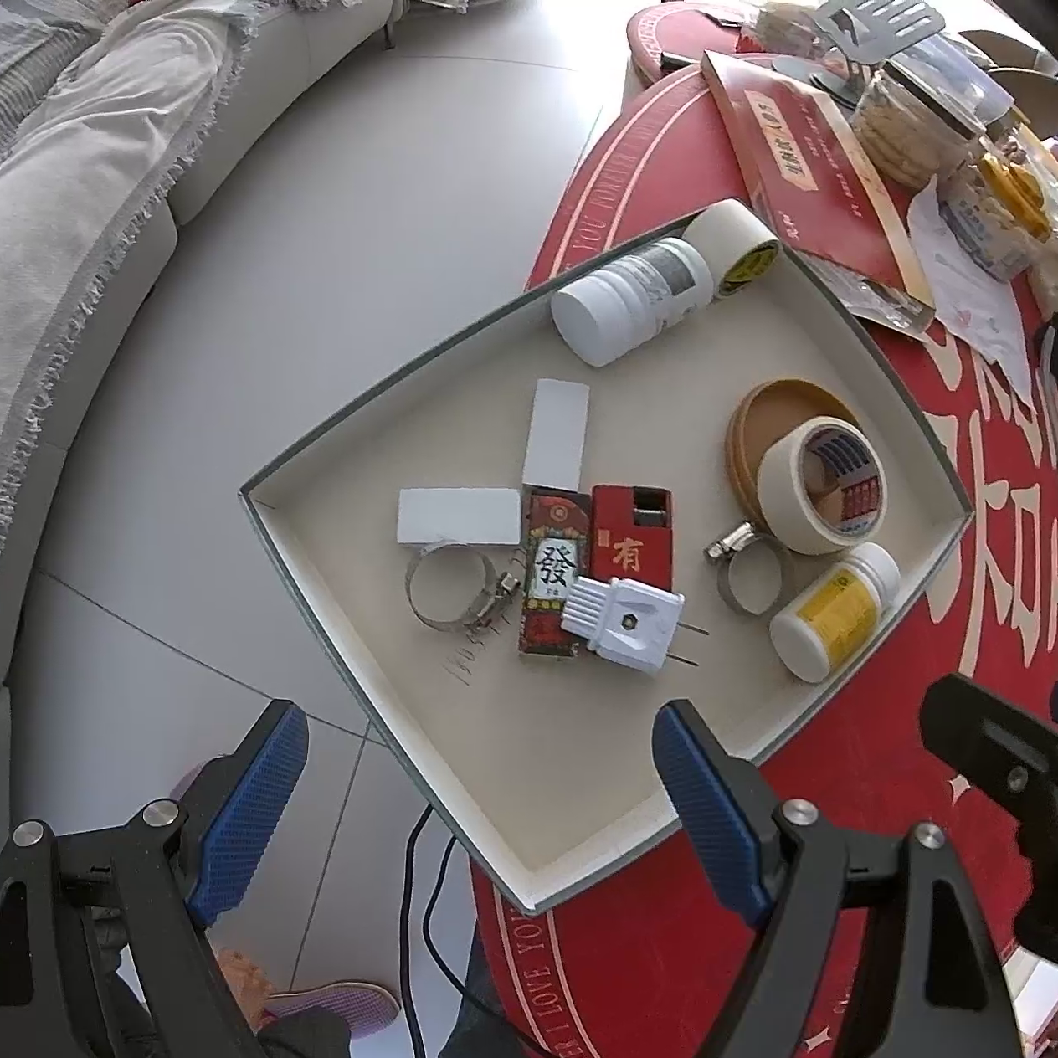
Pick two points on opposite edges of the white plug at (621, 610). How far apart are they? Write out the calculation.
True size ≈ 3.0 cm
Edge pixels: (606, 659), (632, 579)
Size in the image = sqrt((632 - 606)^2 + (659 - 579)^2) = 84 px
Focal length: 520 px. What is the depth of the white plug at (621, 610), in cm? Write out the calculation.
Depth = focal length * true size / size in the image = 520 * 3.0 / 84 = 18.6 cm
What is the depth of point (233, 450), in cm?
69.7
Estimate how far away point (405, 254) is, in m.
0.716
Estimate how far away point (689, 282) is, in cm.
18.7
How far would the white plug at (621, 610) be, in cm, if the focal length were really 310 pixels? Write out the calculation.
Depth = focal length * true size / size in the image = 310 * 3.0 / 84 = 11.1 cm
